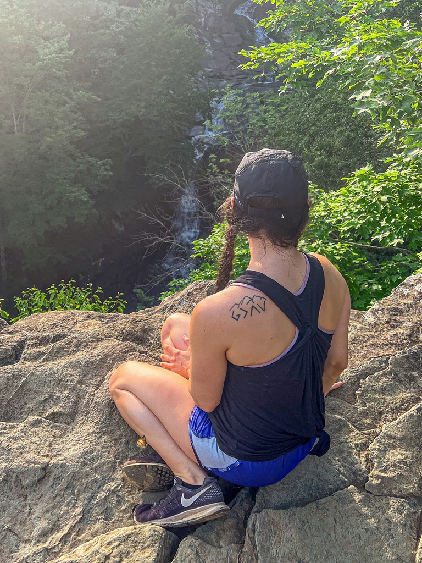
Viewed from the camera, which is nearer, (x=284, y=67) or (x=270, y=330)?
(x=270, y=330)

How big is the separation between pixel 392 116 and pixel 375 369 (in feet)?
7.88

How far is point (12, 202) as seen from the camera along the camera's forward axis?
1448 cm

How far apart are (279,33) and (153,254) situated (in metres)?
12.5

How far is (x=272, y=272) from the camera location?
1.63m

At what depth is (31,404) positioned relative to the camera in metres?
2.44

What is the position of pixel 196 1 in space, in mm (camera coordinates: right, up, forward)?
(-817, 15675, 25312)

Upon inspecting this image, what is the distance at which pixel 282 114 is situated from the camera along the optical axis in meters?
14.4

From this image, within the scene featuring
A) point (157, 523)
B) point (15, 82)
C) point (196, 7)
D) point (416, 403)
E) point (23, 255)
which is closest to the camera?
point (157, 523)

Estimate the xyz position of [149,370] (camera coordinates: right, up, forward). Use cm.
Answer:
(-29, -42, 213)

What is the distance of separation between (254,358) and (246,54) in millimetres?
5655

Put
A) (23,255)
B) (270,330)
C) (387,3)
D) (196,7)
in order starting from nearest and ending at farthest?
1. (270,330)
2. (387,3)
3. (23,255)
4. (196,7)

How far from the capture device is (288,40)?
20.7 m

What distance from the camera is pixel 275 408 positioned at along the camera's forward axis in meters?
1.71

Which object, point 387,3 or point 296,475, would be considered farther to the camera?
point 387,3

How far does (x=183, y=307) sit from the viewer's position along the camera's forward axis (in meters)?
3.61

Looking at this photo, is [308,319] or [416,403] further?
[416,403]

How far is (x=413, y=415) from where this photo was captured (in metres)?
2.19

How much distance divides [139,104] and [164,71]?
6.31 ft

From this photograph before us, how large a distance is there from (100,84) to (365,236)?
15106 mm

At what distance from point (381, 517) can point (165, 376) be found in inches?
42.6

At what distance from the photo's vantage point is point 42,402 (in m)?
2.45

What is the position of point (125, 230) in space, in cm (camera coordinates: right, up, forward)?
(-338, 202, 1775)
